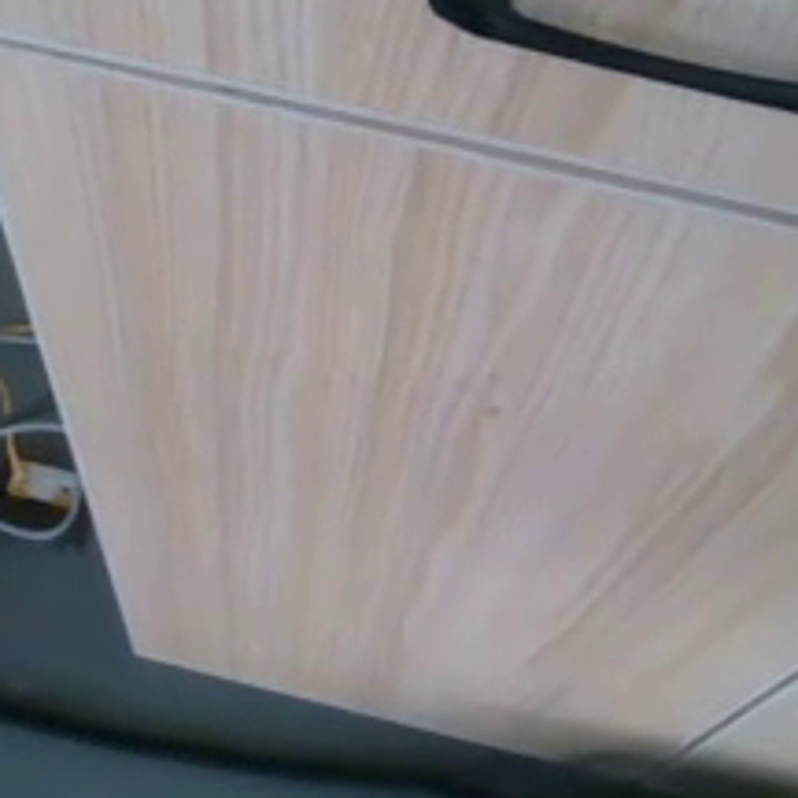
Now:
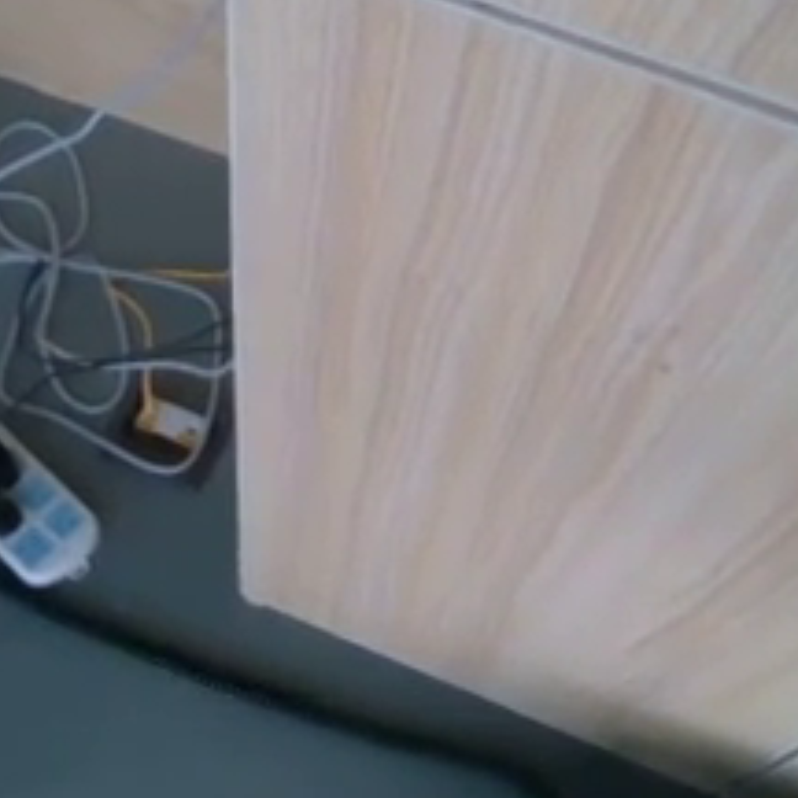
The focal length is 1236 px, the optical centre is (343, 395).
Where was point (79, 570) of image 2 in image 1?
out of view
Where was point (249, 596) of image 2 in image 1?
[143, 655]
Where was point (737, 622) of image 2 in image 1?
[620, 630]
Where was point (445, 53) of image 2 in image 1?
[201, 138]
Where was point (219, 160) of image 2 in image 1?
hidden
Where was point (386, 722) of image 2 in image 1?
[300, 761]
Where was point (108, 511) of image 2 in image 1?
out of view
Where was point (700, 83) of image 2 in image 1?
[463, 144]
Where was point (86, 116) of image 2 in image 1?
out of view
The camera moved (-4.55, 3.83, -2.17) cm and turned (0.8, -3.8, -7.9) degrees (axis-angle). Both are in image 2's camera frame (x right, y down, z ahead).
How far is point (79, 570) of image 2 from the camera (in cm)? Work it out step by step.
Match in image 1: out of view, so can't triangulate
Estimated depth ≈ 107.6 cm
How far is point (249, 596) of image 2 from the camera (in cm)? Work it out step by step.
Match in image 1: (143, 655)
Lens distortion: small
With the camera's turn undone = (143, 655) rotated by (-0.8, 3.8, 7.9) degrees = (191, 646)
Shift in x = 191 - 249 = -58 px
Pixels from centre = 191 - 343 = -152 px
Depth = (focal length × move right - pixels from centre × move ahead) / shift = (1236 × (-4.55) - (-152) × (-2.17)) / (-58) = (-5623.8 - 329.84) / (-58) = -5953.64 / (-58) = 102.6 cm
